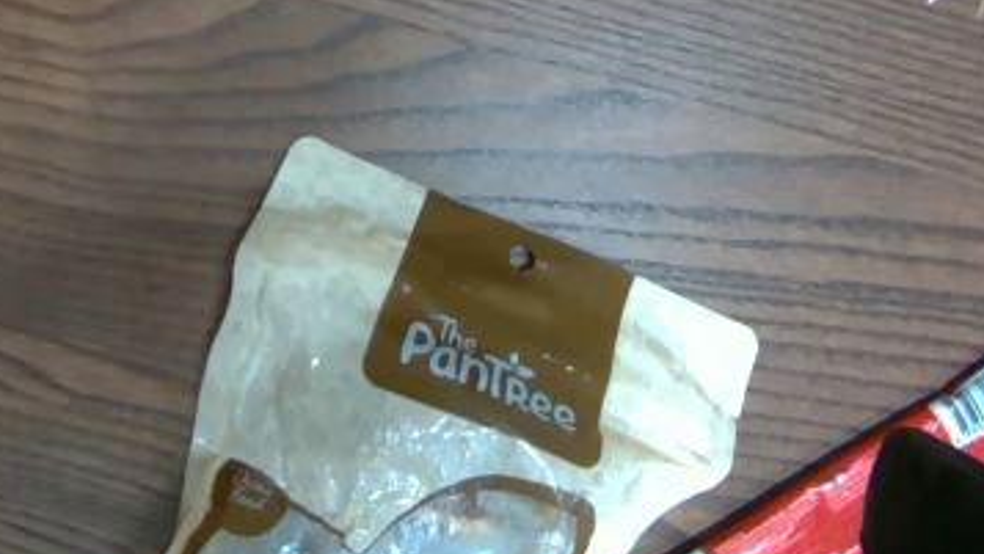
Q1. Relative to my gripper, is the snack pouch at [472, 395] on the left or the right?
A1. right

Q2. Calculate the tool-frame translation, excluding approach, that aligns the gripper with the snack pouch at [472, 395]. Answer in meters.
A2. right 0.025, down 0.091

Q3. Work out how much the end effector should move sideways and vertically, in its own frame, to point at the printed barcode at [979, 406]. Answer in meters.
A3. right 0.185, down 0.115

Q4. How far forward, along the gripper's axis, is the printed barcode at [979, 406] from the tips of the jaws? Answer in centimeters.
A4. 14.2

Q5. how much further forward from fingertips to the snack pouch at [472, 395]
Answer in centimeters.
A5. 12.0

